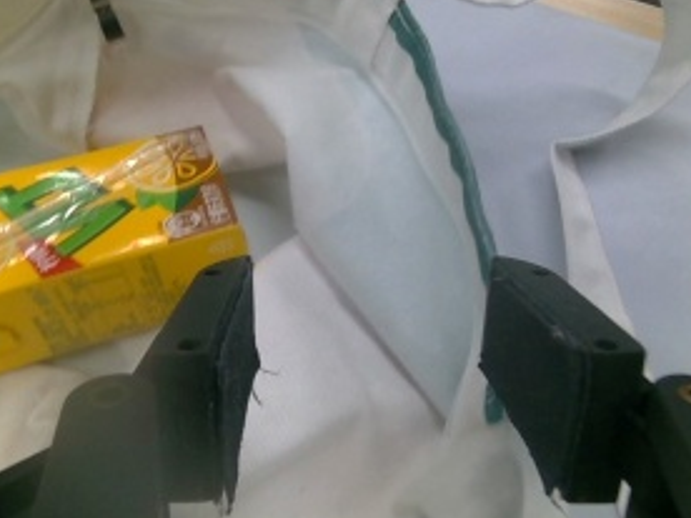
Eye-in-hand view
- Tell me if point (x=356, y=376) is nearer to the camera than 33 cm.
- yes
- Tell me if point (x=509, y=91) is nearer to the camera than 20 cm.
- no
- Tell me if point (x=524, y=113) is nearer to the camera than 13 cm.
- no
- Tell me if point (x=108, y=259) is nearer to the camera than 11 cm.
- no
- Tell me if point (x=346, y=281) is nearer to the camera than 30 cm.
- yes
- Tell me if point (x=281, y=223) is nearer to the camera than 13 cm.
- no
